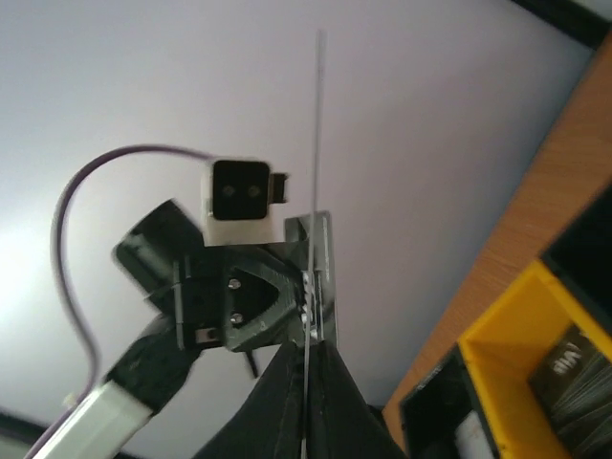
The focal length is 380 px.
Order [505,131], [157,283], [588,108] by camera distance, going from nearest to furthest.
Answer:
[157,283], [588,108], [505,131]

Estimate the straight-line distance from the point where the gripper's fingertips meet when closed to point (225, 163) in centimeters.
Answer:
17.2

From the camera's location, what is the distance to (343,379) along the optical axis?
6.9 cm

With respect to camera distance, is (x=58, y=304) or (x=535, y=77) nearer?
(x=535, y=77)

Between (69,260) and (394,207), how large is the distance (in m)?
0.542

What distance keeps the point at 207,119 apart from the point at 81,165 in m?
0.214

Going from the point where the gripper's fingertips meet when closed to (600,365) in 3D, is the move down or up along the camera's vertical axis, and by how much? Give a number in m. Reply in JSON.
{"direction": "down", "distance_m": 0.083}

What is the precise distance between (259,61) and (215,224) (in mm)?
403

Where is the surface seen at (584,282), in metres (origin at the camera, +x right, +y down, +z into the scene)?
(0.231, 0.045, 0.307)

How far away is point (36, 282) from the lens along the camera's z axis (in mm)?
615

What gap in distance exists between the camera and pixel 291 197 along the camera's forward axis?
2.026 feet

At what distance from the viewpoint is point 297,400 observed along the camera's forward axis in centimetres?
6.3

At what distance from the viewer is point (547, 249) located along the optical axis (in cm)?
34.3

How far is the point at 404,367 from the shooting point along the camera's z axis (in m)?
0.693

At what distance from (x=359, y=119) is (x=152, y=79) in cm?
31.9

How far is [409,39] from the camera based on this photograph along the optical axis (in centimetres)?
56.4

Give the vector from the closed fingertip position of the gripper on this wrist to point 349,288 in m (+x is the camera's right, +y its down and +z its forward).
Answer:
(0.075, 0.073, 0.561)

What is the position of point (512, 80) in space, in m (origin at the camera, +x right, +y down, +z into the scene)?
(0.323, -0.230, 0.580)

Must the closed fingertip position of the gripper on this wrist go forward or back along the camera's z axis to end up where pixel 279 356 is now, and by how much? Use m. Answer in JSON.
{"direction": "back", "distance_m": 0.017}

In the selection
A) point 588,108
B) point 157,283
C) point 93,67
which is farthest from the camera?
point 93,67

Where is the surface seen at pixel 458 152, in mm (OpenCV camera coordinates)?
(248, -122, 605)

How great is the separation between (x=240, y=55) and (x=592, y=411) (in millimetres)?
589

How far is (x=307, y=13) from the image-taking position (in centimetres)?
55.4

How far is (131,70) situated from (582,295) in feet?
2.014

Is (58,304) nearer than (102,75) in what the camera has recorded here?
No

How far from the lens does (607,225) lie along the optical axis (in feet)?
1.052
